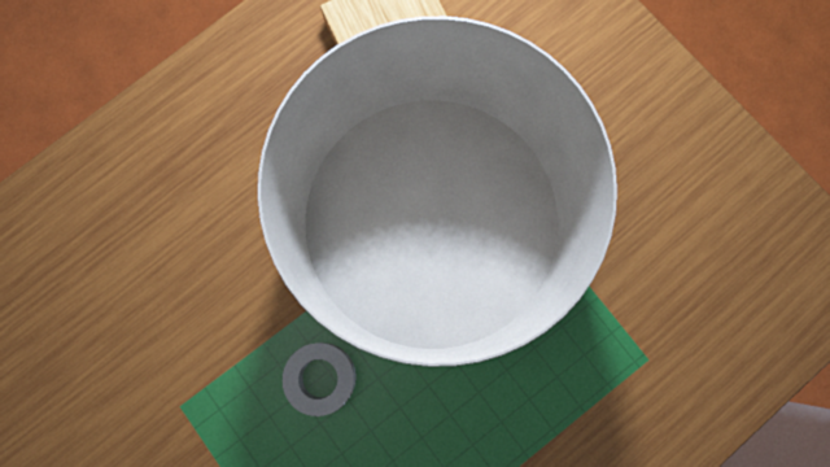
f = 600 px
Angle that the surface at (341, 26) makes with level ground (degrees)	0
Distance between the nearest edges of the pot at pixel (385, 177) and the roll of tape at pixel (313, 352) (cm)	2.2
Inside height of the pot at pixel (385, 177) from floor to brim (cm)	13.3
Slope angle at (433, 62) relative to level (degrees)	88
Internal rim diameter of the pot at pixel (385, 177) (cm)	22.9
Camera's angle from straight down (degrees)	9
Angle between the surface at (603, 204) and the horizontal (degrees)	89
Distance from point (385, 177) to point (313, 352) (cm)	16.1
